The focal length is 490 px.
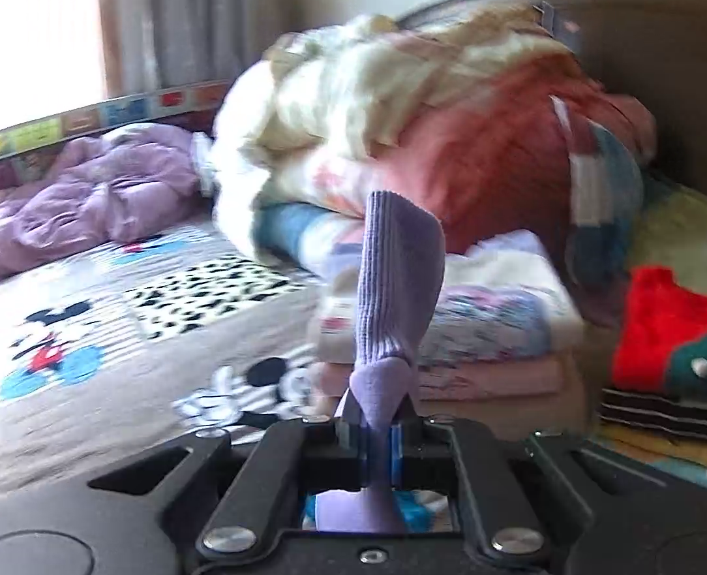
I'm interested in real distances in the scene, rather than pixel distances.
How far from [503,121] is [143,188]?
40.25 inches

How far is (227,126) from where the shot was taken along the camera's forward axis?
1.17 m

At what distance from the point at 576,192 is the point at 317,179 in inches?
16.43

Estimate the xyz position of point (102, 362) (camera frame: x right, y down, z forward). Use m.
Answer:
(-0.374, 0.111, 0.649)

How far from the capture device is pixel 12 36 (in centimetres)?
125.5

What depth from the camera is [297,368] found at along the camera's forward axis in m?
0.59

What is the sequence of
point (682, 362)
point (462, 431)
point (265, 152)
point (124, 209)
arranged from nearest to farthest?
point (462, 431) < point (682, 362) < point (265, 152) < point (124, 209)

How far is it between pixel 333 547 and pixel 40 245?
1407 millimetres

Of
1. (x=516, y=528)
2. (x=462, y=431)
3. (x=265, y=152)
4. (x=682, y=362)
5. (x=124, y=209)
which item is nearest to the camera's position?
(x=516, y=528)

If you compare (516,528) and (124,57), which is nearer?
(516,528)

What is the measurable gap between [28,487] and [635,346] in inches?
23.81

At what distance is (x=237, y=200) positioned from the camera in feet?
3.38

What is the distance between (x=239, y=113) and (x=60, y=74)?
0.97 metres

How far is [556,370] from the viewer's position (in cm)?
36.5

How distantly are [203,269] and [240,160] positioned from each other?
24.5cm

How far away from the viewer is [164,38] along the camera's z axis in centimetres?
148.7

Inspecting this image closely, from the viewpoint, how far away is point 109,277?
98.8cm

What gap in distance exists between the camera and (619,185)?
593 mm

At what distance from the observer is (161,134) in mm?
1405

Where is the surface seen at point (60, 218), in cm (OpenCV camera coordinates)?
(-85.8, -19.8, 123.2)

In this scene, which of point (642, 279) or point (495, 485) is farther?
point (642, 279)

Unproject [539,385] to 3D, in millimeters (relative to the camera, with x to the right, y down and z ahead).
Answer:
(151, 80, 371)
